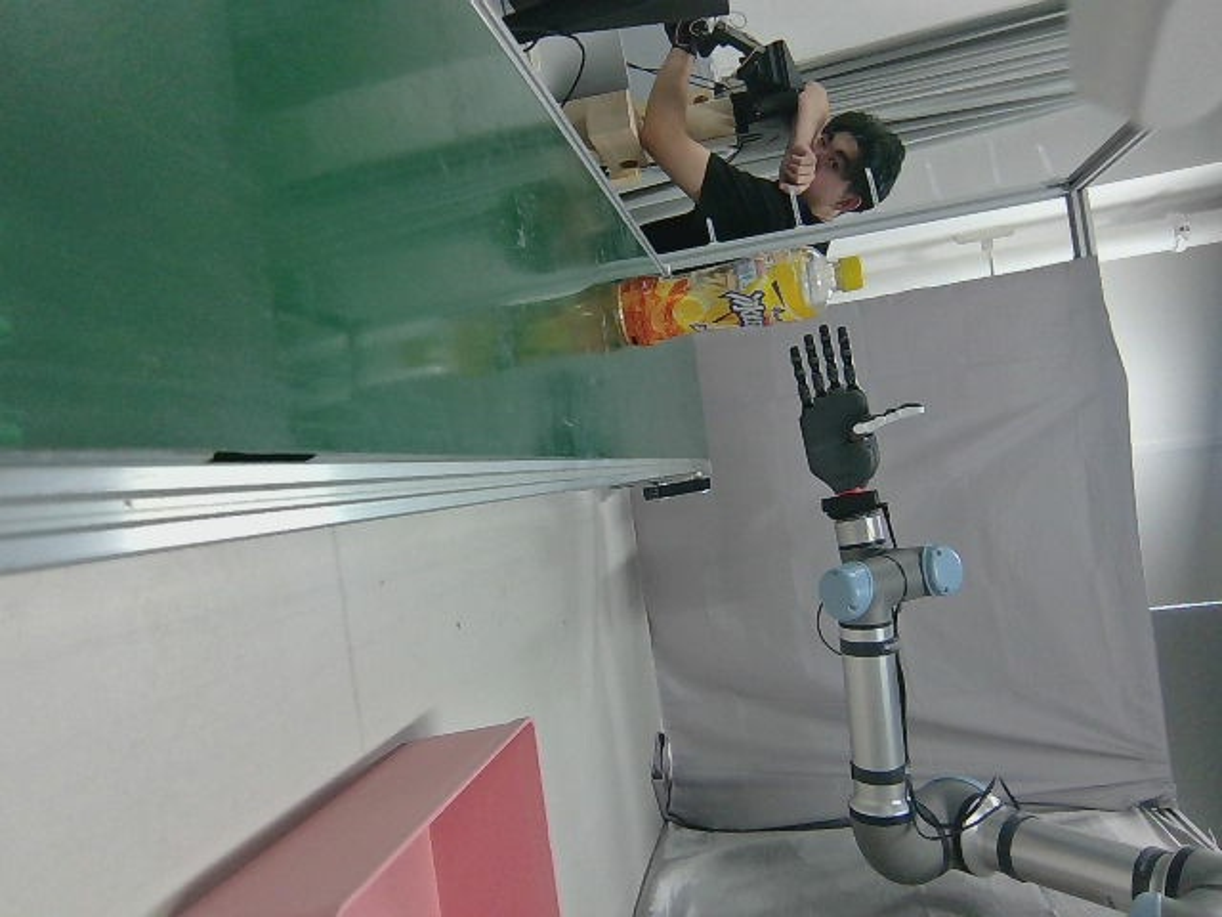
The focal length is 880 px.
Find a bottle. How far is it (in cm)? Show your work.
Position in the image: (770, 287)
Endpoints: (735, 260), (746, 326)
Size in pixels = √((746 − 735)² + (326 − 260)²) = 67 px
Physical size ≈ 6.2 cm
Depth = focal length × physical size ÷ size in pixels = 880 × 6.2 ÷ 67 = 81.4 cm
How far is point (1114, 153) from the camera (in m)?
1.428
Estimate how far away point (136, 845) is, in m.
0.426
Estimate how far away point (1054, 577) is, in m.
1.627
